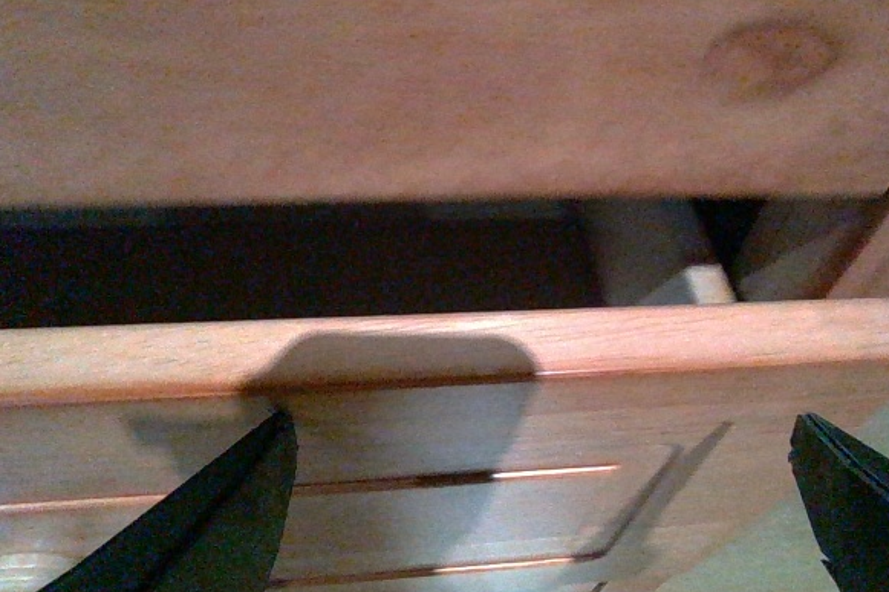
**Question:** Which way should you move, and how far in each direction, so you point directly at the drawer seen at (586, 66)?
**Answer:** Right by 7 mm, up by 54 mm

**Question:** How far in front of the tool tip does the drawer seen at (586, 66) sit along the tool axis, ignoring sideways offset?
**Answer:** 22 mm

